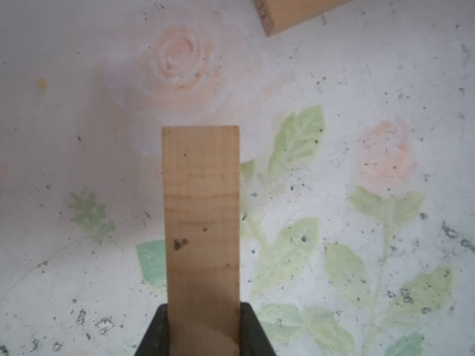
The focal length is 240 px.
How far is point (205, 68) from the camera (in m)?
0.16
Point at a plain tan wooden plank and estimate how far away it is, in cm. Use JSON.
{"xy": [200, 150], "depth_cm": 7.6}
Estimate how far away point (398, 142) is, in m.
0.17
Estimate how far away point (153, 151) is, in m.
0.16
